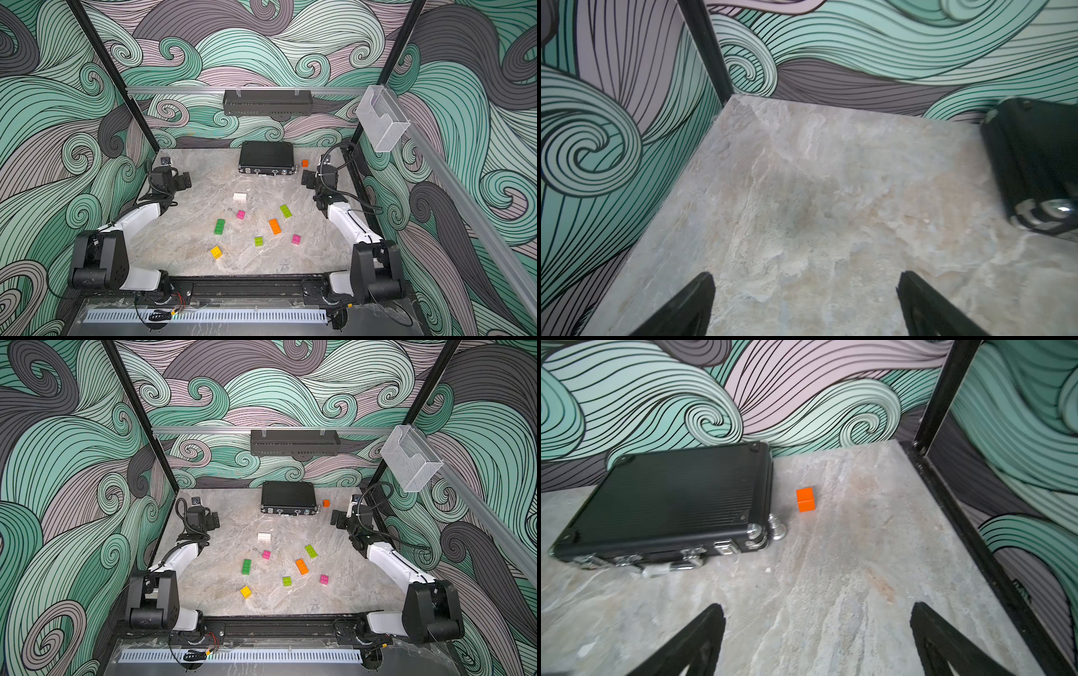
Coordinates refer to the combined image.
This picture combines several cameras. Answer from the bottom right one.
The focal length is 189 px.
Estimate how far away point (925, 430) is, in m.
0.436
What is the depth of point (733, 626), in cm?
25.6
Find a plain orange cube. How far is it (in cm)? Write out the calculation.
Pixel: (806, 499)
Edge pixels: (803, 488), (807, 511)
Size in pixels = √((807 - 803)² + (511 - 488)²) = 23 px
True size ≈ 4.1 cm
Depth = focal length × true size / size in pixels = 189 × 4.1 / 23 = 33.7 cm
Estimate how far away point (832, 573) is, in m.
0.295
